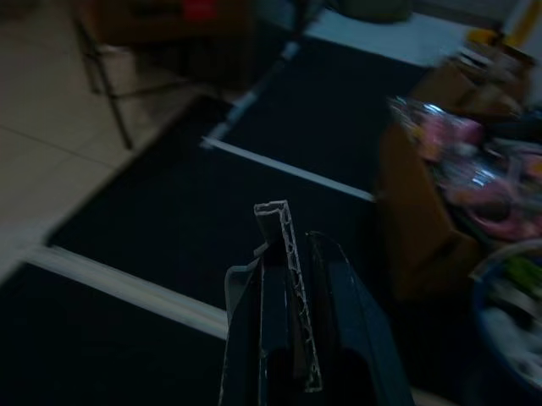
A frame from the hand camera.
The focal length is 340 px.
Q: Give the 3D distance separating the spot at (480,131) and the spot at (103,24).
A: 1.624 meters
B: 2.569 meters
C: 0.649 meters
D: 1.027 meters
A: D
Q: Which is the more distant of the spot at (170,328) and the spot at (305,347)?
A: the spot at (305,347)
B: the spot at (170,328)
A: B
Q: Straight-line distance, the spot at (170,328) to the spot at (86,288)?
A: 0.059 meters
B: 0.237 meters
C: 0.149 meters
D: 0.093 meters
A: B
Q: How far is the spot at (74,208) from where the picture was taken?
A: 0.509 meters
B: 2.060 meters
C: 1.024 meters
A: C
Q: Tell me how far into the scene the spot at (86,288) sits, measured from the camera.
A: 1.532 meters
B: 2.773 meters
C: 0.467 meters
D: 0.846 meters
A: D
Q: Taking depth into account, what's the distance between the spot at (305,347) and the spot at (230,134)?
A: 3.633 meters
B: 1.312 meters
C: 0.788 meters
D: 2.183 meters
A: B
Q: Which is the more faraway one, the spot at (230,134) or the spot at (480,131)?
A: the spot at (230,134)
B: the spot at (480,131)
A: A
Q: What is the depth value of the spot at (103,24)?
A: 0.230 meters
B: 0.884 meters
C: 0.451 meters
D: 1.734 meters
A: B
